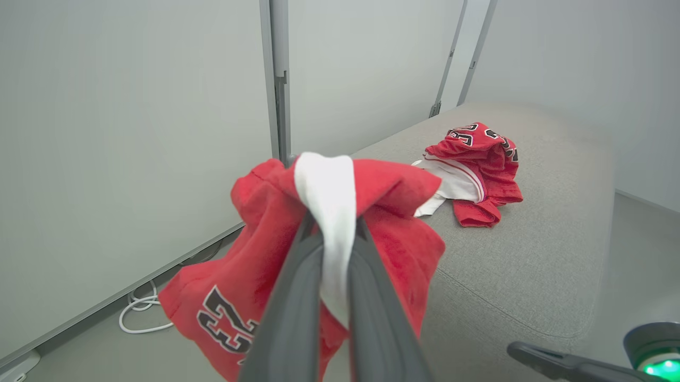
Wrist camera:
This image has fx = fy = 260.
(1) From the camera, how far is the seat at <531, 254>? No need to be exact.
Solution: About 0.40 meters
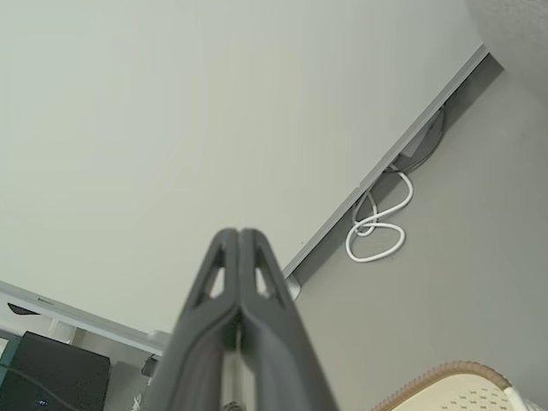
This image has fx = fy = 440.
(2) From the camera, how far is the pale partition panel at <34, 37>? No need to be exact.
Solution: About 0.62 meters
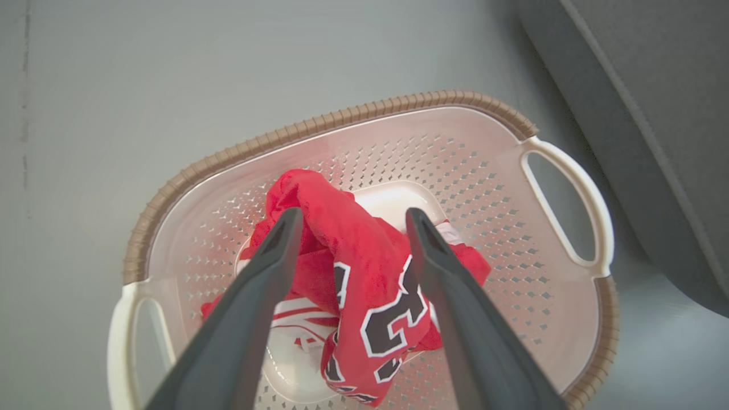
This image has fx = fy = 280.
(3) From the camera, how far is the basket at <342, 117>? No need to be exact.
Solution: About 0.20 meters
